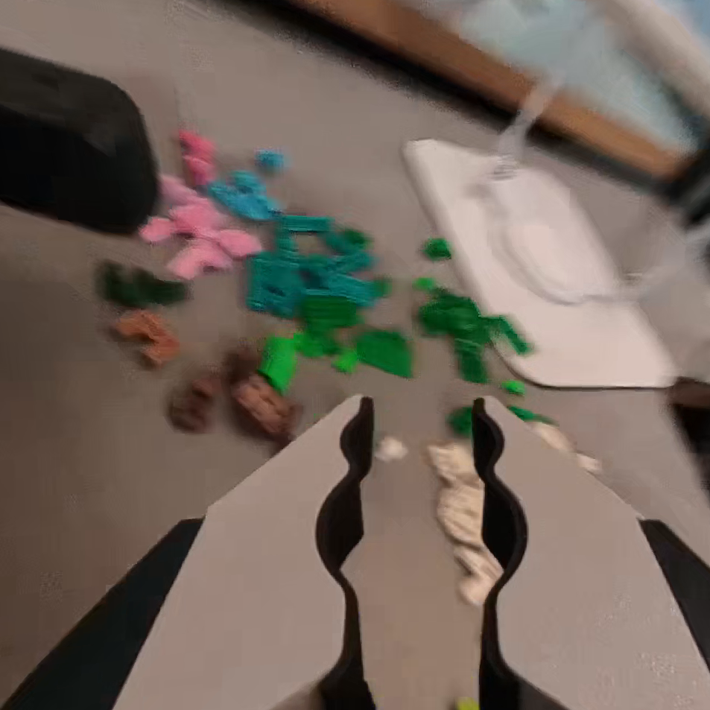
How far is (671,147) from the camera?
0.63m

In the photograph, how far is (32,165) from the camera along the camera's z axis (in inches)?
7.96

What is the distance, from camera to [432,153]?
48.6 cm

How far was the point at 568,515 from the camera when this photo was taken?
0.09 metres

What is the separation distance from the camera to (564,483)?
3.79 inches

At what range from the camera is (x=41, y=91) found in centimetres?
19.2

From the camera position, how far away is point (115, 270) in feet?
0.94

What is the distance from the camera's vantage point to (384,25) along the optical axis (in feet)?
1.70

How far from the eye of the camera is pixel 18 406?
23.7cm
